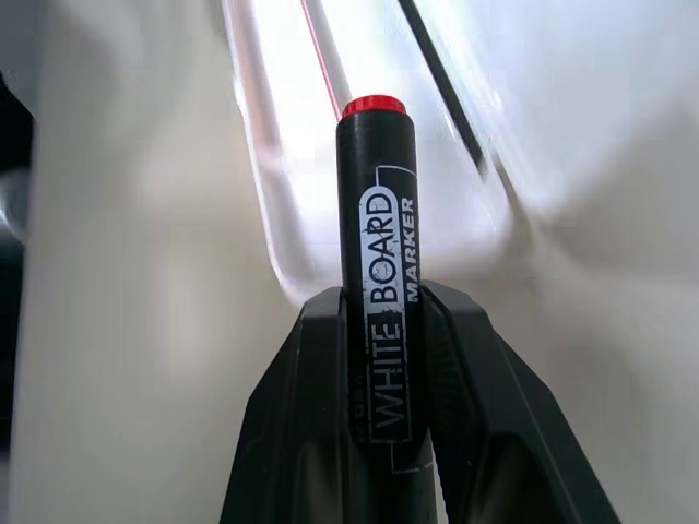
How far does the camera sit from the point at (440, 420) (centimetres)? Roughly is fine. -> 7
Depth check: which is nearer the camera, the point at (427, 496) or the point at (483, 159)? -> point at (427, 496)
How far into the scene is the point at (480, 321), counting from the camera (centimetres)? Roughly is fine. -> 7
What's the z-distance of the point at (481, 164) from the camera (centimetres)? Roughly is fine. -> 16
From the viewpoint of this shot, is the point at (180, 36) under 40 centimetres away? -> Yes.
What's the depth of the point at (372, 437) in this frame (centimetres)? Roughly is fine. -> 8
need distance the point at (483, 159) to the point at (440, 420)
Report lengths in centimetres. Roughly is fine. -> 11
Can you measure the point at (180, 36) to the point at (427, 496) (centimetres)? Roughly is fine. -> 23
